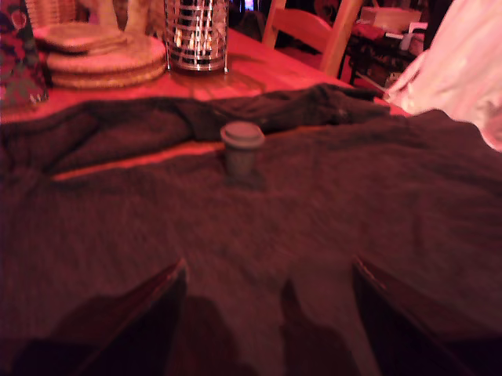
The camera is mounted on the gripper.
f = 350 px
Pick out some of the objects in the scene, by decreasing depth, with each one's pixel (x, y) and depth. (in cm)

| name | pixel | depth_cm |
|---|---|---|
| cardboard box | [393, 19] | 212.0 |
| wooden chair | [307, 27] | 80.1 |
| white cloth | [460, 75] | 54.1 |
| round woven placemat | [140, 51] | 48.5 |
| metal candle holder | [197, 34] | 47.8 |
| round woven placemat | [123, 79] | 45.4 |
| round woven placemat | [69, 37] | 44.7 |
| floral patterned box | [22, 81] | 38.1 |
| dark cloth | [87, 133] | 31.8 |
| small gray cup | [241, 140] | 27.8 |
| dark cloth | [268, 256] | 22.6 |

